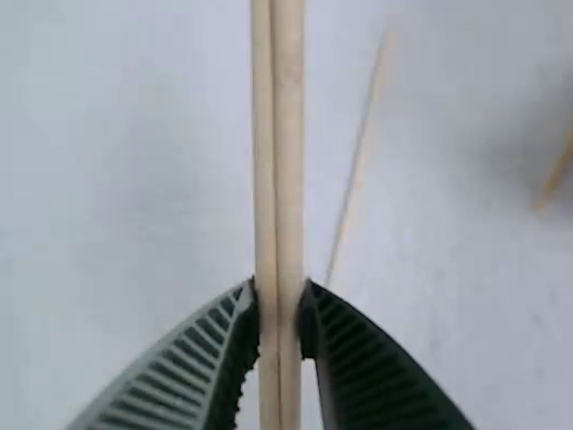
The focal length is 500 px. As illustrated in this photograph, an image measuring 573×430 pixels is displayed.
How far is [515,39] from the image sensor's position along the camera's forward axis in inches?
9.89

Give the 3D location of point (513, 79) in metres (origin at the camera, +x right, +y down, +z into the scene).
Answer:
(0.117, -0.070, 0.253)

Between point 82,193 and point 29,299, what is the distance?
0.101 m

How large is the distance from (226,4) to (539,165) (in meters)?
0.209

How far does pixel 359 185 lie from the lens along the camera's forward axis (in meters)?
0.289

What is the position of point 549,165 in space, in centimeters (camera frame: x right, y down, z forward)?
(13.2, -2.5, 24.9)

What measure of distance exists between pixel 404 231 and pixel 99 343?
24.0 centimetres

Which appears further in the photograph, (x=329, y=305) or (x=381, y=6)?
(x=381, y=6)

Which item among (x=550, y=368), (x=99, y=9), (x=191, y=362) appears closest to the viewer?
(x=191, y=362)

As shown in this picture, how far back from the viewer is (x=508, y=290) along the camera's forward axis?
25.9 cm

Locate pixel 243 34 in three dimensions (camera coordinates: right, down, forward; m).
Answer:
(-0.027, -0.113, 0.314)

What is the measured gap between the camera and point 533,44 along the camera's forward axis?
24.8 centimetres

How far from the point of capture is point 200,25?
1.070 feet

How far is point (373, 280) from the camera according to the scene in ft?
0.950

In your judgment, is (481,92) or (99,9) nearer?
(481,92)

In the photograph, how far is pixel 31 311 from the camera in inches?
15.82

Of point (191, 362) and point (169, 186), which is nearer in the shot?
point (191, 362)

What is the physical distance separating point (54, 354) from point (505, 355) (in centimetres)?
32.4

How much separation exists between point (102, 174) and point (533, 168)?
0.933 feet

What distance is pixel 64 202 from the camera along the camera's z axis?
15.07 inches

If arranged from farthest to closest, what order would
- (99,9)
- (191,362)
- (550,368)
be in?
1. (99,9)
2. (550,368)
3. (191,362)

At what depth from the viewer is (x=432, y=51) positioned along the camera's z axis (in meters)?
0.268

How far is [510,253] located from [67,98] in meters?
0.322
